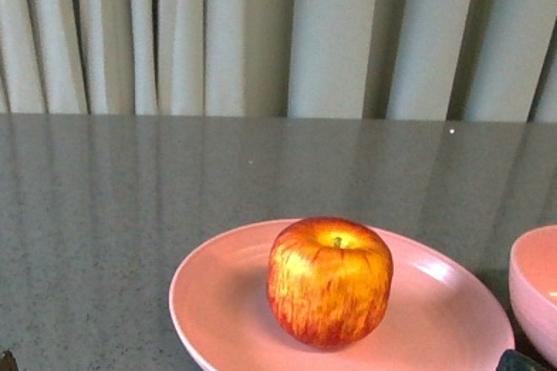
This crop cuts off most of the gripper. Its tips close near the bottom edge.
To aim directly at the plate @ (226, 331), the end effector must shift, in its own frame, down.
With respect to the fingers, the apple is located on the right.
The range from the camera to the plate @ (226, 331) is 13.2 inches.
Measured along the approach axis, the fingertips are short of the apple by 6.5 inches.
